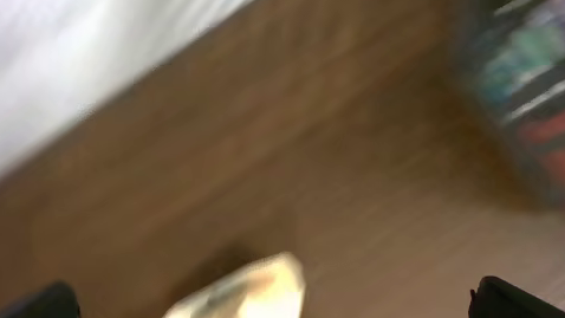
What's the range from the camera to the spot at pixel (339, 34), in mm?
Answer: About 391 millimetres.
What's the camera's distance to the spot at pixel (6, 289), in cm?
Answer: About 40.2 centimetres.
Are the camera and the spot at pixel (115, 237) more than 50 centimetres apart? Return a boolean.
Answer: False
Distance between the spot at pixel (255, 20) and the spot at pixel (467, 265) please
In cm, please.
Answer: About 31.7 centimetres.
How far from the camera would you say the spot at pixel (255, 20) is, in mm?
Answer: About 408 millimetres.
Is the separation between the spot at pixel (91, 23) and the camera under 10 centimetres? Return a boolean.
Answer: False
